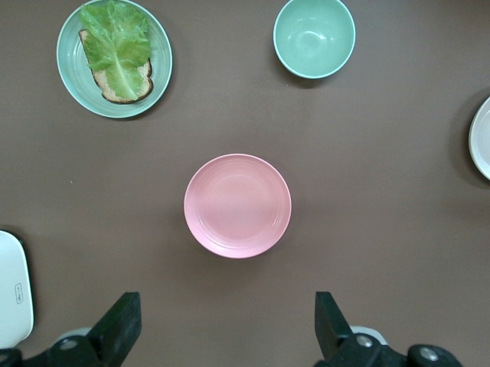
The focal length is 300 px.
1. how much distance between gripper fingers and the pink plate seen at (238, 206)
1: 16 inches 2: 23 inches
1
